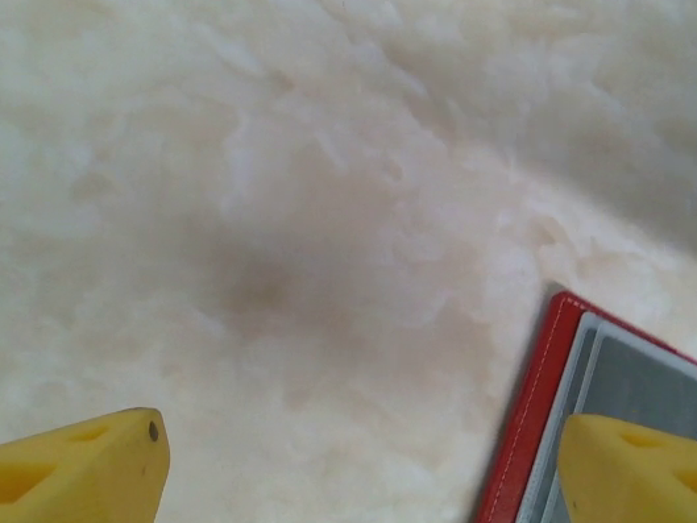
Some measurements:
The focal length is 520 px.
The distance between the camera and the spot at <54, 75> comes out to 18 cm.
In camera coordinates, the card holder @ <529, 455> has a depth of 19 cm.
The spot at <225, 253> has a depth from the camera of 18 cm.
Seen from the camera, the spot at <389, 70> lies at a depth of 21 cm.
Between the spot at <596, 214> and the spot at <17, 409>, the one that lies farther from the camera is the spot at <596, 214>.
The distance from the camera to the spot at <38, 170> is 18 cm.
